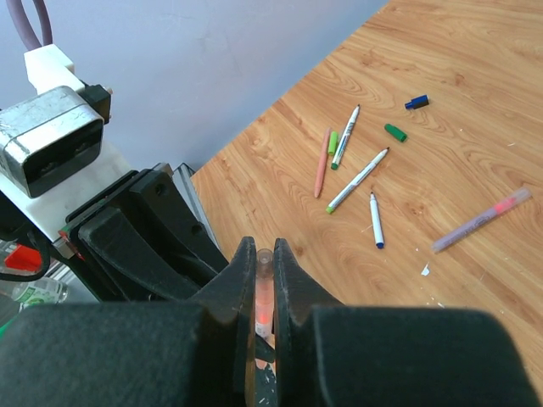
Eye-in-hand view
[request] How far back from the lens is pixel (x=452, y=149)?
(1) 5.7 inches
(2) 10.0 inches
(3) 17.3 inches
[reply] 3
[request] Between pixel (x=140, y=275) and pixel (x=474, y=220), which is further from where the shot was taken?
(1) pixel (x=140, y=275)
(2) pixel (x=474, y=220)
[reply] 2
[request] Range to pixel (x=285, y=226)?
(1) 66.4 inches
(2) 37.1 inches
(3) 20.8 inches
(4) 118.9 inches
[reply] 3
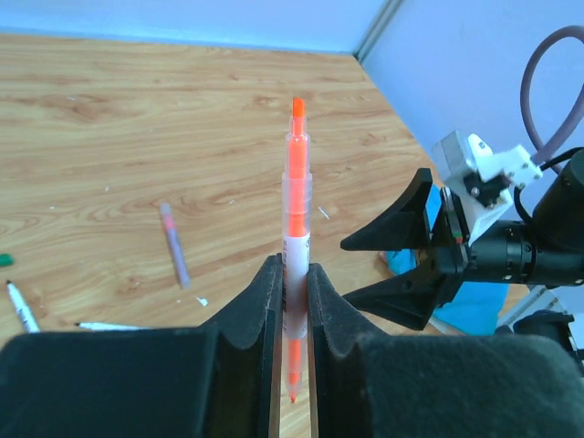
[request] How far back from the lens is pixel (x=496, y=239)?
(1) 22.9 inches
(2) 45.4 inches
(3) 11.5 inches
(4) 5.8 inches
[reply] 3
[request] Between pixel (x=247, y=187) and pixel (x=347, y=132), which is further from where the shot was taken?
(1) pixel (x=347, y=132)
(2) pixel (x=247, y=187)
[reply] 1
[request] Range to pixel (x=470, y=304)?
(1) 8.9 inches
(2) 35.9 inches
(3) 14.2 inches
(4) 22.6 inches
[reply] 4
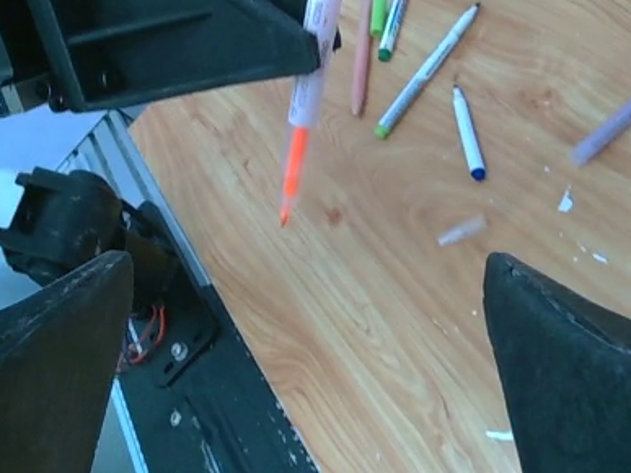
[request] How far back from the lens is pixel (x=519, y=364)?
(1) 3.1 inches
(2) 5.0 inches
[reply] 2
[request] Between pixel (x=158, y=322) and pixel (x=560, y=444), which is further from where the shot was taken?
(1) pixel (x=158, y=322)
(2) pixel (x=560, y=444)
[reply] 1
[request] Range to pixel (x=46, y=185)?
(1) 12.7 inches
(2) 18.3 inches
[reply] 2
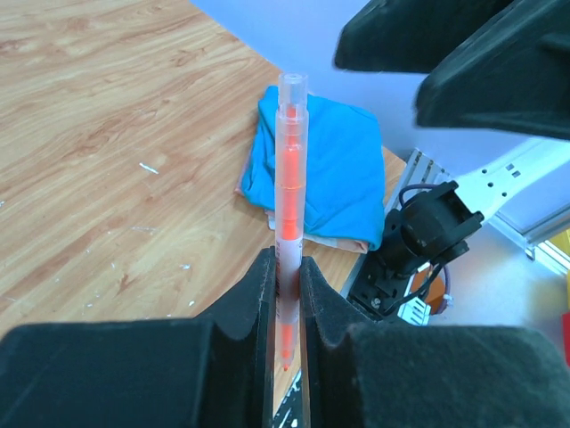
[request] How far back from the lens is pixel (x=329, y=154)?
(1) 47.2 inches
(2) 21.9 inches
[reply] 2
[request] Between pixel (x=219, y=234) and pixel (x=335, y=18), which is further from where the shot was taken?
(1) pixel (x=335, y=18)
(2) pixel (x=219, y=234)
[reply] 1
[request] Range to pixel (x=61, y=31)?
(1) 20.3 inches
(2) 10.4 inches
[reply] 1
